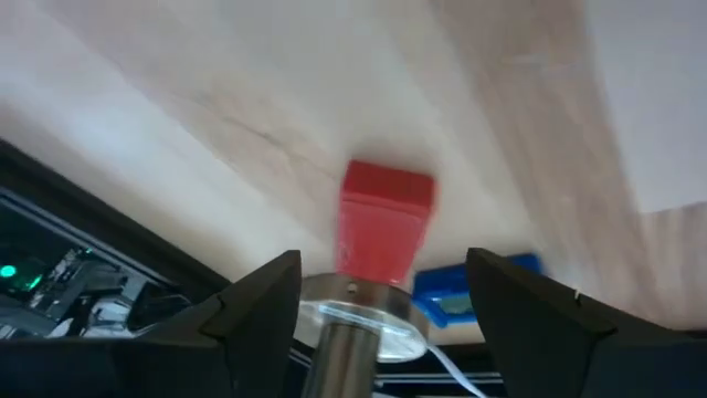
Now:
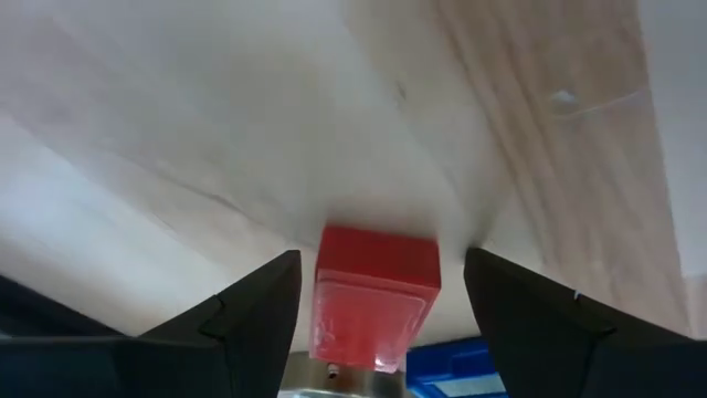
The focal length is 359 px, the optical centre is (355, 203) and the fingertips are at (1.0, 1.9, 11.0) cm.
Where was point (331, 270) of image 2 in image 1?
[352, 192]
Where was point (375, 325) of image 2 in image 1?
[384, 241]
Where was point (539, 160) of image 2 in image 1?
[511, 109]
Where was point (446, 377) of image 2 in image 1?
[446, 293]
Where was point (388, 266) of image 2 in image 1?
[395, 191]
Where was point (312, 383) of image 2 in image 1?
[335, 295]
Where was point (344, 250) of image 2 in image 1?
[362, 178]
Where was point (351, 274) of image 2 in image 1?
[368, 195]
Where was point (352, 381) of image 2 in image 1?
[368, 297]
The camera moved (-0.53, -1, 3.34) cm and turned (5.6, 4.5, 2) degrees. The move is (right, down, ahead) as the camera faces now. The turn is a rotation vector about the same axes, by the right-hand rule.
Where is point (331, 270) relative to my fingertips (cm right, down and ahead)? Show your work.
In image 1: (352, 192)
Lens distortion: small
Without the rotation = (352, 192) rotated by (-5.6, -4.5, -2) degrees = (324, 228)
Disparity in y = 228 − 270 = -42 px
Pixels from centre = 228 − 203 = 25 px
Depth = (focal length × move down − pixels from centre × move ahead) ÷ disparity = (359 × (-1) − 25 × 3.34) ÷ (-42) = (-359 − 83.5) ÷ (-42) = -442.5 ÷ (-42) = 10.5 cm
Right of the camera = (x − centre x) × depth ÷ focal length = (331 − 355) × 10.5 ÷ 359 = -0.7 cm
Down from the camera = (y − centre y) × depth ÷ focal length = (270 − 203) × 10.5 ÷ 359 = 2.0 cm
From the fingertips = (right, down, depth) − fingertips = (-0.7, 2.0, 10.5) − (1.0, 1.9, 11.0) = (-1.7, 0.1, -0.5) cm
Between the fingers? yes
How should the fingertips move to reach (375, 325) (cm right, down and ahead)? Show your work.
In image 1: (384, 241)
Lens distortion: small
Without the rotation = (384, 241) rotated by (-5.6, -4.5, -2) degrees = (358, 276)
Disparity in y = 276 − 325 = -49 px
Pixels from centre = 276 − 203 = 73 px
Depth = (focal length × move down − pixels from centre × move ahead) ÷ disparity = (359 × (-1) − 73 × 3.34) ÷ (-49) = (-359 − 243.82) ÷ (-49) = -602.82 ÷ (-49) = 12.3 cm
Right of the camera = (x − centre x) × depth ÷ focal length = (375 − 355) × 12.3 ÷ 359 = 0.7 cm
Down from the camera = (y − centre y) × depth ÷ focal length = (325 − 203) × 12.3 ÷ 359 = 4.2 cm
From the fingertips = (right, down, depth) − fingertips = (0.7, 4.2, 12.3) − (1.0, 1.9, 11.0) = (-0.3, 2.3, 1.3) cm
Between the fingers? no
